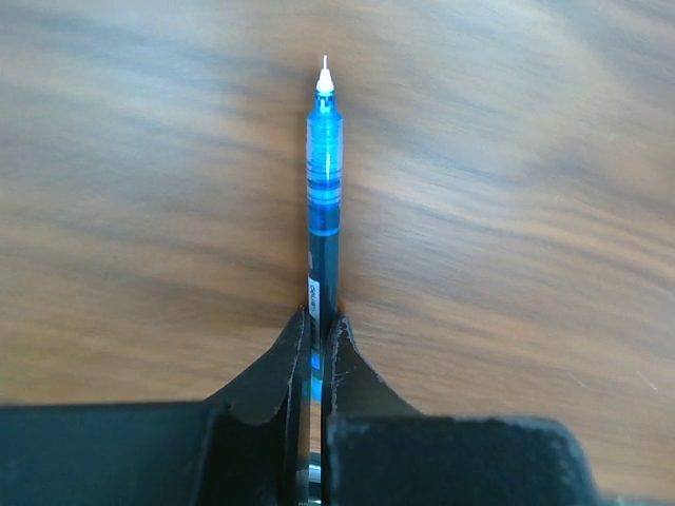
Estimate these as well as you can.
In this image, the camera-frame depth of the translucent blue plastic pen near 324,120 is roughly 11 cm.
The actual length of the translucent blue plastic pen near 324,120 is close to 9 cm.
